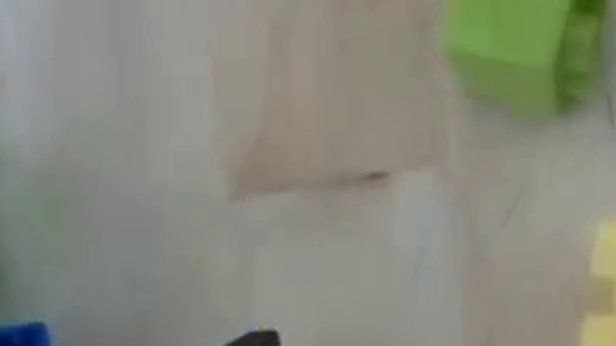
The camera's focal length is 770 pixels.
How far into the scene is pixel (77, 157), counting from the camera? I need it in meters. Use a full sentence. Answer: Relative to the camera, pixel (77, 157) sits at a depth of 0.178 m.
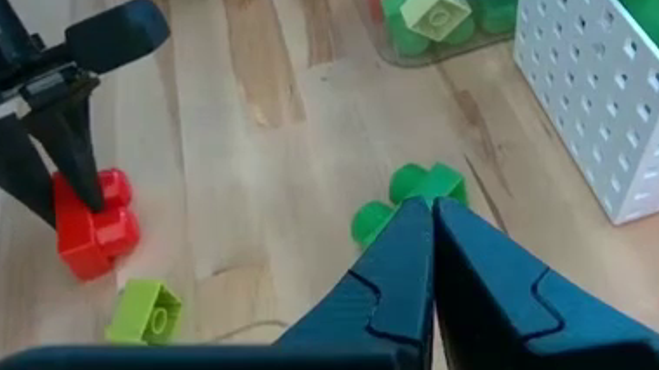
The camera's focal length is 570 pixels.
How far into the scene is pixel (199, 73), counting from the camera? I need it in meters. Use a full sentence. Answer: Relative to the camera, pixel (199, 73) sits at a depth of 0.437 m.
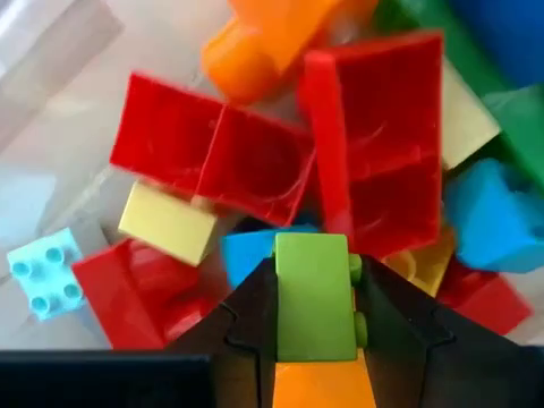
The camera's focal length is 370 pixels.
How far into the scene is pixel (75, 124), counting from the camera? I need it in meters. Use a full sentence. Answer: Relative to the camera, pixel (75, 124) sits at a depth of 0.166 m.
